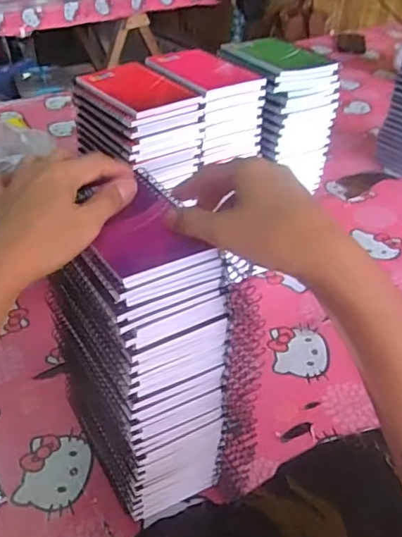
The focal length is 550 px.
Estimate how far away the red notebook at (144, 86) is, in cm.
58.7
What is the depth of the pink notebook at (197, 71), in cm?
62.7
